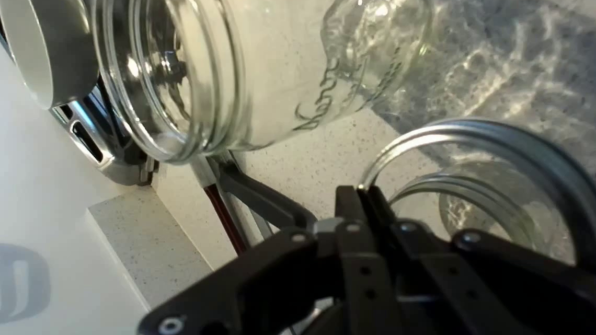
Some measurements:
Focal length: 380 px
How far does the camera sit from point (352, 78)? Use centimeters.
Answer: 19.0 cm
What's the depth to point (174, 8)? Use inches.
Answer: 5.0 in
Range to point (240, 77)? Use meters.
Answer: 0.144 m
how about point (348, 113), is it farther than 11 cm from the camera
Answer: yes
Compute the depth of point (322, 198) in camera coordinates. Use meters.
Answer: 0.358 m
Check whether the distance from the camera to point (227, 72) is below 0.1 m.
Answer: no
